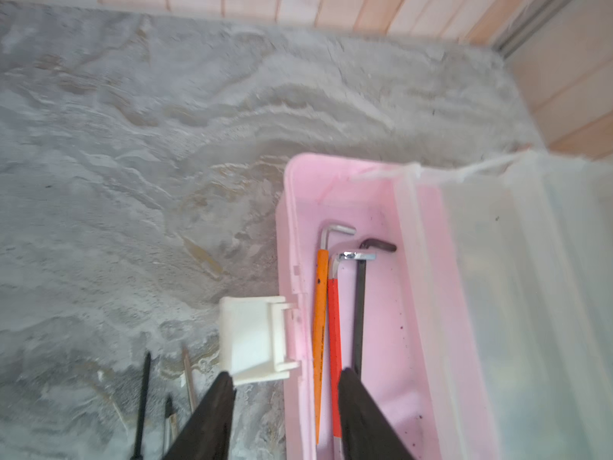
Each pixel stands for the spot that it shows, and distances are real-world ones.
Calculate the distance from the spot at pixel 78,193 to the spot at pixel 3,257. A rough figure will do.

7 cm

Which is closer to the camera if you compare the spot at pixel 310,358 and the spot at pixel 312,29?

the spot at pixel 310,358

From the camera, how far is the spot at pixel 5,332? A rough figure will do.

17 cm

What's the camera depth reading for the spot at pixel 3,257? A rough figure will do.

18 cm

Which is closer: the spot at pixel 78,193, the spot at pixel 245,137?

the spot at pixel 78,193

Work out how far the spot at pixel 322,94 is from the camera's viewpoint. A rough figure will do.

35 cm

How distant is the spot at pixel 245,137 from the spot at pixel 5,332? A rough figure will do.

26 cm

